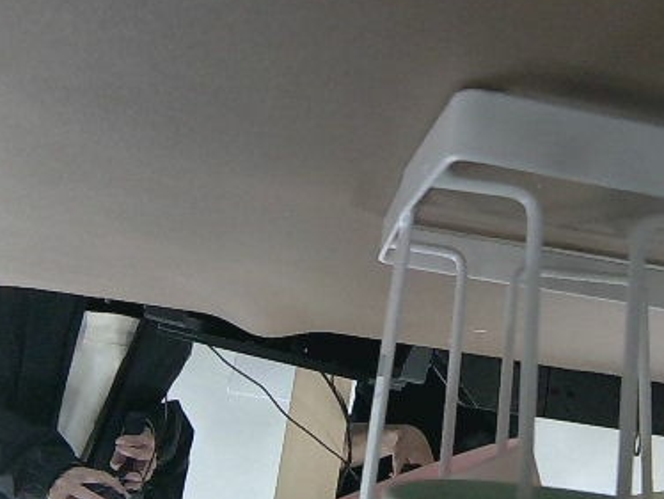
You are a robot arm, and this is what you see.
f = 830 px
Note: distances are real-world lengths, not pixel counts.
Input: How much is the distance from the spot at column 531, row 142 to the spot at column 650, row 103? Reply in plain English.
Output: The 3D distance between the spot at column 531, row 142 and the spot at column 650, row 103 comes to 24 mm.
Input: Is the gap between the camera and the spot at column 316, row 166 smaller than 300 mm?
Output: yes
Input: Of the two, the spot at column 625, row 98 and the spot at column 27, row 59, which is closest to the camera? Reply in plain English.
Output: From the camera's viewpoint, the closer of the spot at column 625, row 98 and the spot at column 27, row 59 is the spot at column 625, row 98.
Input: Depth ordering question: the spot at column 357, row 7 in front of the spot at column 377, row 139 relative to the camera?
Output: yes
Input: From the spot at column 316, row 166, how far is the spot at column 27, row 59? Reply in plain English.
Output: The spot at column 316, row 166 and the spot at column 27, row 59 are 78 mm apart.
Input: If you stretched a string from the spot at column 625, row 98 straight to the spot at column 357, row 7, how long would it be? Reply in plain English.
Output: distance from the spot at column 625, row 98 to the spot at column 357, row 7 is roughly 55 mm
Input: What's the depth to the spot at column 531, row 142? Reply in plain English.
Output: The spot at column 531, row 142 lies at roughly 157 mm from the camera.
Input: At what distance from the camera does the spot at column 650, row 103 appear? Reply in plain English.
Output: The depth of the spot at column 650, row 103 is 155 mm.
